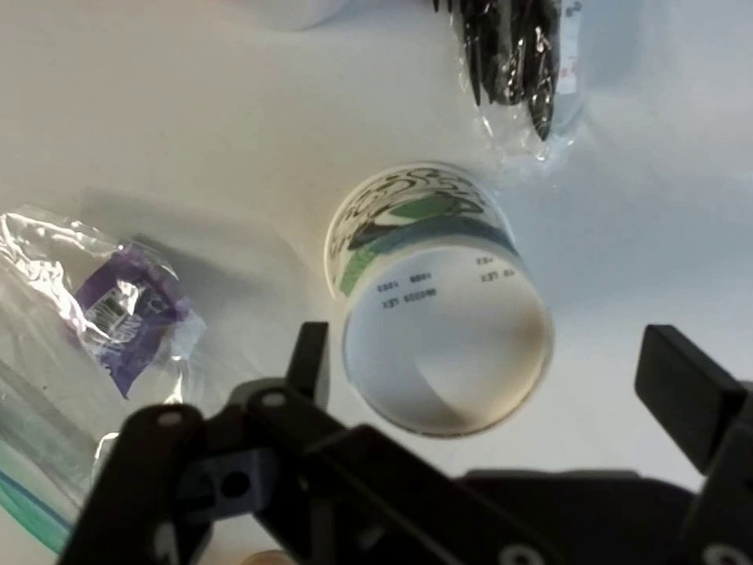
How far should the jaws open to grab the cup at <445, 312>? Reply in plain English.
Width-wise, the cup at <445, 312> comes in at 57 mm.
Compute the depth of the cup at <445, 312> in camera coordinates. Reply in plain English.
In camera coordinates, the cup at <445, 312> has a depth of 170 mm.
